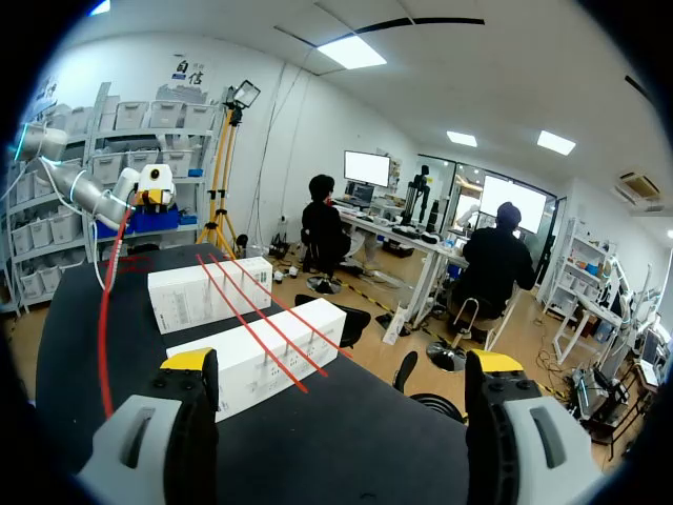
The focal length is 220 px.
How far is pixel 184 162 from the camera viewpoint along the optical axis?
1.333m

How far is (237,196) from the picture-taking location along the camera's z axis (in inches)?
94.34

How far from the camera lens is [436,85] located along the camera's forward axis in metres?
2.035

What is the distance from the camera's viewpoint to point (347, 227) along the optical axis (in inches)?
86.05

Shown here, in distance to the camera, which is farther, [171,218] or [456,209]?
[456,209]

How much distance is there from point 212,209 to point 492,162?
19.728 feet

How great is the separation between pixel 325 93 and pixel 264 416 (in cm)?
364.3

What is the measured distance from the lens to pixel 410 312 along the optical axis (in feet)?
6.175

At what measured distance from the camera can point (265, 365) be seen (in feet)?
0.831

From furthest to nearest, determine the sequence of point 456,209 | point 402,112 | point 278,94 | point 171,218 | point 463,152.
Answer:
point 456,209, point 463,152, point 402,112, point 278,94, point 171,218

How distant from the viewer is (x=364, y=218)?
6.850 ft

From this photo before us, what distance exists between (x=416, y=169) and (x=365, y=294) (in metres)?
4.882

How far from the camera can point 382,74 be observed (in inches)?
84.24

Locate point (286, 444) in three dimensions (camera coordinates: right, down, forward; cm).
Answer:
(-7.5, 25.3, 21.3)

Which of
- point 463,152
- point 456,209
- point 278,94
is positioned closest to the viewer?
point 278,94

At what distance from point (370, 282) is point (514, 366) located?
262.3cm

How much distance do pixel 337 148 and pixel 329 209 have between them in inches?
79.58

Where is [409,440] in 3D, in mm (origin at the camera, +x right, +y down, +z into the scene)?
(103, 278, 240)

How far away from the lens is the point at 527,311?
256.2 cm

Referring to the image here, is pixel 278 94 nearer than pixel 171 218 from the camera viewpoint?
No

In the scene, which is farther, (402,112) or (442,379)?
(402,112)

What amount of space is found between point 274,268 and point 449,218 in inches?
191.14

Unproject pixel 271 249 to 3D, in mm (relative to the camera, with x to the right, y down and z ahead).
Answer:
(-876, -96, 2668)
